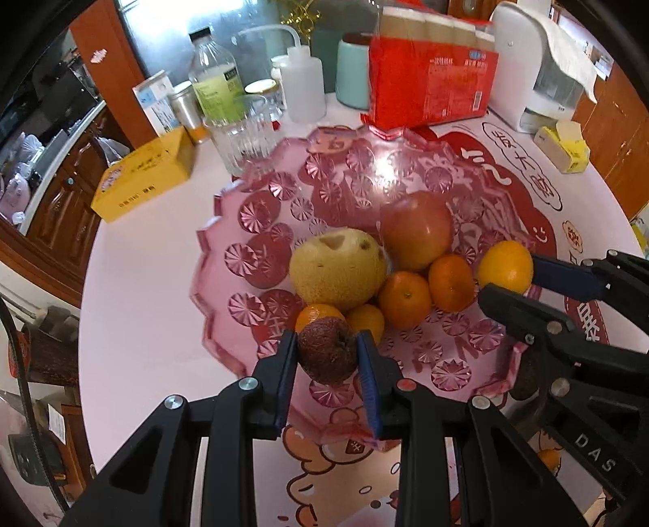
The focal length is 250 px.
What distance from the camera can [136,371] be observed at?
0.200 m

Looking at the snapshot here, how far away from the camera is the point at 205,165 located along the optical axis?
32.0cm

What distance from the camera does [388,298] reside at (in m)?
0.182

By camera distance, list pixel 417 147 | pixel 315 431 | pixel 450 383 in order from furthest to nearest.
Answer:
pixel 417 147, pixel 450 383, pixel 315 431

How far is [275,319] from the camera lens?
0.187 meters

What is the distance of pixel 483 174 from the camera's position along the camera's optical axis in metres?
0.189

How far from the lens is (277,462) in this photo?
0.538 feet

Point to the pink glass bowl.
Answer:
[226,259]

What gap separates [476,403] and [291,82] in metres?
0.397

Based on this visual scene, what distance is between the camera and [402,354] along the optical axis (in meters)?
0.176

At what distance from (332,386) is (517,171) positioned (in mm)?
414

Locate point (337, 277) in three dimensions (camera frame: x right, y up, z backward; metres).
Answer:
(0.009, -0.002, -0.166)

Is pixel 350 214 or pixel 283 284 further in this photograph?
pixel 350 214

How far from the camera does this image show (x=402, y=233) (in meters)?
0.184

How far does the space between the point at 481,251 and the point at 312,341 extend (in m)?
0.180

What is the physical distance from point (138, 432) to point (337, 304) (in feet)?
0.463

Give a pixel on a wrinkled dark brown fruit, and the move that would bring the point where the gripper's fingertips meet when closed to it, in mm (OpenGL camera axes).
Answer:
(327, 351), offset (2, 3, 28)

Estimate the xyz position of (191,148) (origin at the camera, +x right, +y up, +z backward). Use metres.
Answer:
(-0.214, 0.206, -0.327)

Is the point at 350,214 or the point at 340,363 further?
the point at 350,214
